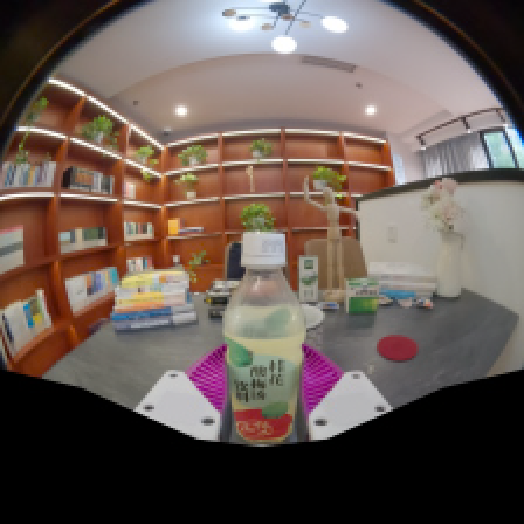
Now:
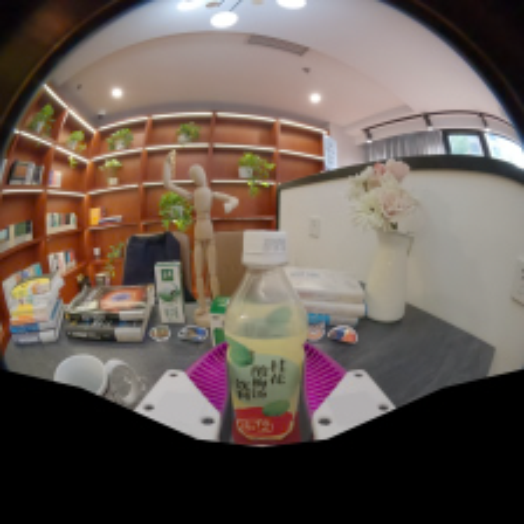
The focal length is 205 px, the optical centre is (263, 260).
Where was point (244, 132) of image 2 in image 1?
[313, 146]
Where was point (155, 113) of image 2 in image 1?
[225, 130]
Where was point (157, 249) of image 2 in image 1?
hidden
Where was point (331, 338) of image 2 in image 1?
[417, 305]
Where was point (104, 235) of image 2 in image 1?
[183, 244]
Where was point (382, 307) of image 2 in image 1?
[446, 287]
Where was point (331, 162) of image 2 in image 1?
[399, 176]
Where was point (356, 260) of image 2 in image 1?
[427, 259]
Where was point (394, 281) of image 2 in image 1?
[453, 267]
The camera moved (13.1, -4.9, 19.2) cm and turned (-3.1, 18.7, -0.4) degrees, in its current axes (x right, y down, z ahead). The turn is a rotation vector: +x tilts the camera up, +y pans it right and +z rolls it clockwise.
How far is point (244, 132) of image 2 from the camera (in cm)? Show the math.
Same point in image 1: (313, 146)
Lens distortion: too large to triangulate
Depth by eye ~ 222.3 cm
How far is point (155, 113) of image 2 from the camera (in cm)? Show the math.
Same point in image 1: (225, 130)
Lens distortion: too large to triangulate
Depth by eye ~ 169.7 cm
